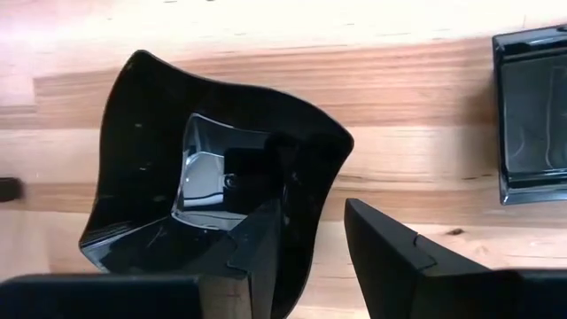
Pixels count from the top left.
jaws left of the wavy-rimmed plate at (169, 169)? Return a boolean.
False

Measured against the wavy-rimmed plate at (169, 169), does the square plate at (532, 115) sit left or right in the frame?
Right.

To land on the wavy-rimmed plate at (169, 169), should the square plate at (532, 115) move up or down on screen?
Down.

